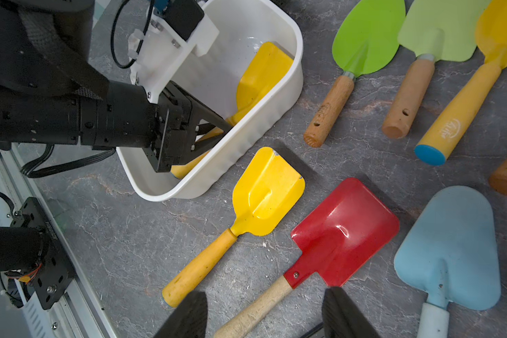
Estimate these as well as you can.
How far forward of the tool tip is the red flat-bladed shovel located at (343, 230), along the tool axis?

0.126 m

Which side would I find the red flat-bladed shovel located at (343, 230) on relative to my fingers, left or right?

right

